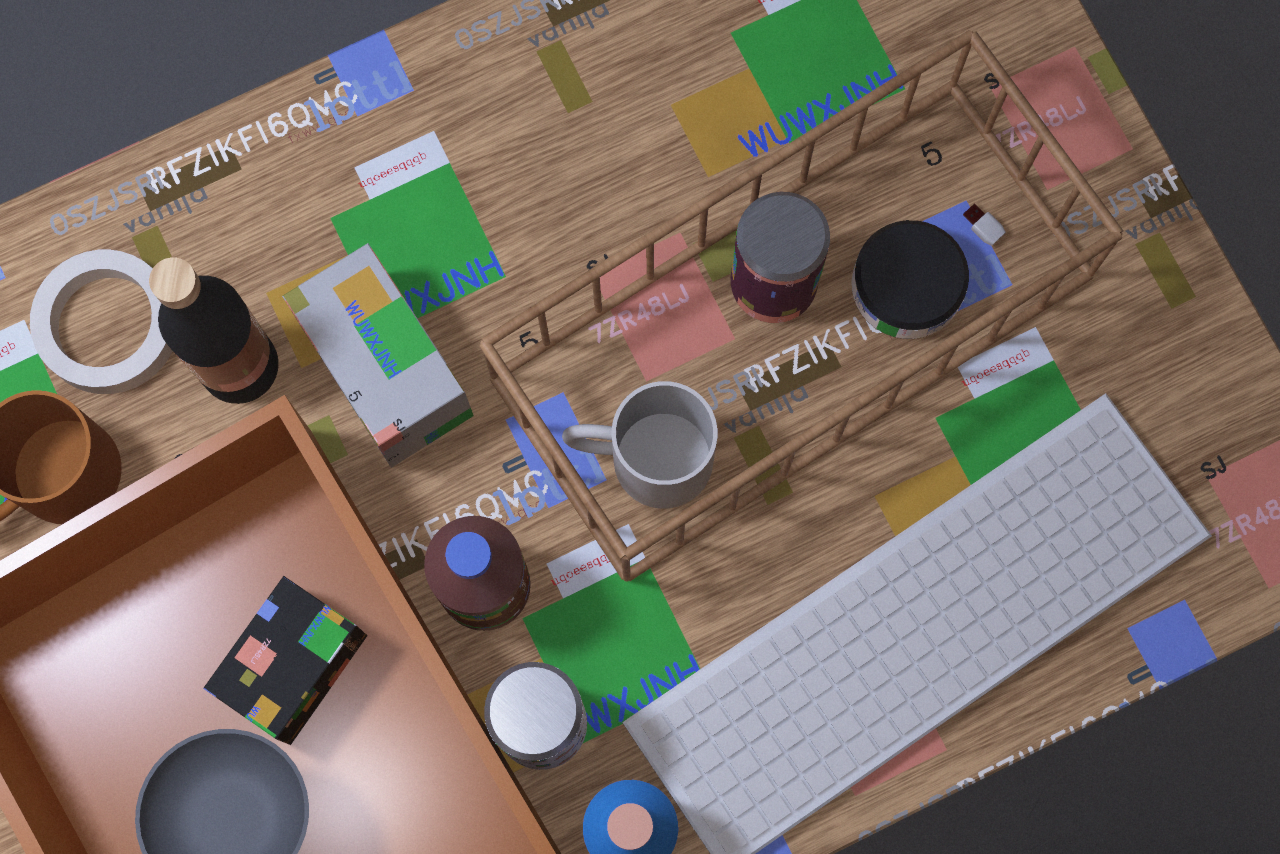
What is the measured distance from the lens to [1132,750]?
7.227ft

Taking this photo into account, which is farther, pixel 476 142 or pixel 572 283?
pixel 476 142

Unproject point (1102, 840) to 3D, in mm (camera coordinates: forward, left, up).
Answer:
(2184, -472, -422)

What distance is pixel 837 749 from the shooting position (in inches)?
60.44

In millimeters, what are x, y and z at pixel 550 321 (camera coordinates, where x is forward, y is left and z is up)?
(1617, 68, 80)

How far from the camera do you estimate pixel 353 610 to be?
5.146 feet

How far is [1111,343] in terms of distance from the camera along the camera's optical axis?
5.289 feet

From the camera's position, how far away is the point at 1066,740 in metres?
2.205

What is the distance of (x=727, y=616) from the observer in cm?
157.0

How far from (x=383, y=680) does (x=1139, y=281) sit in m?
0.641

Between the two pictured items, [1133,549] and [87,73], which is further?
[87,73]

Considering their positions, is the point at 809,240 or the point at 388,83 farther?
the point at 388,83

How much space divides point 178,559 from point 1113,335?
0.718 meters

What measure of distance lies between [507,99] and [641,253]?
0.162 meters

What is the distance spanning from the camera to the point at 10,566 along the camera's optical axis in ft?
4.784

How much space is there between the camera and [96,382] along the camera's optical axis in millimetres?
1584

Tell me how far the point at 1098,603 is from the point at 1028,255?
271 mm

